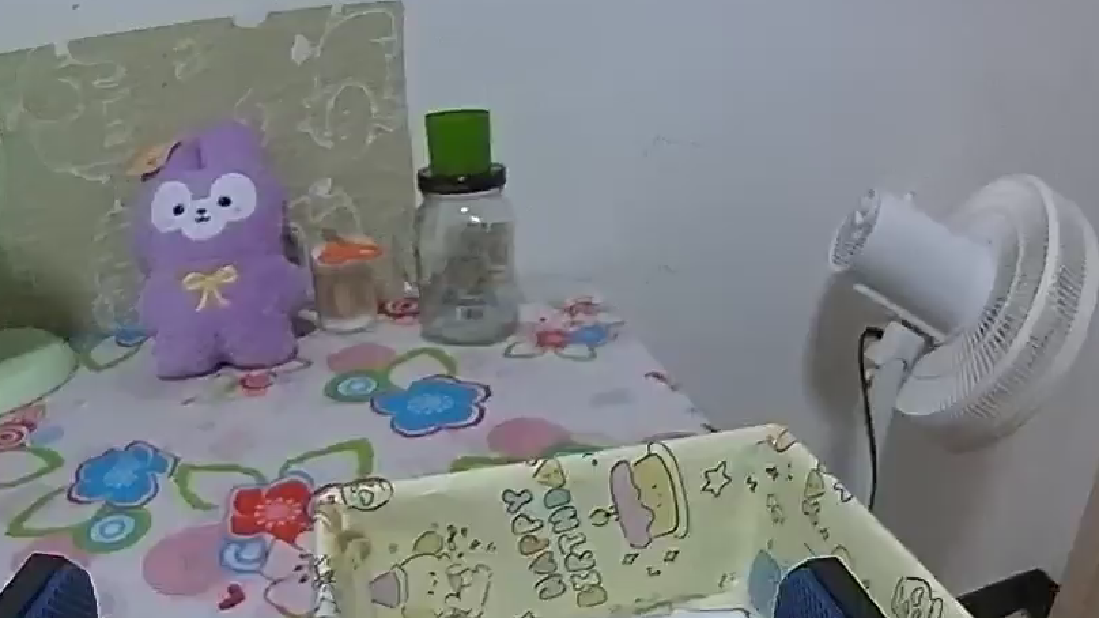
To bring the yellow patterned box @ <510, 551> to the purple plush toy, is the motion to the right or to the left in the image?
left
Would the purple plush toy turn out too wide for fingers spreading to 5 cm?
yes
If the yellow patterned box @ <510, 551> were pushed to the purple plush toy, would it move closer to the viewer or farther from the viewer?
farther
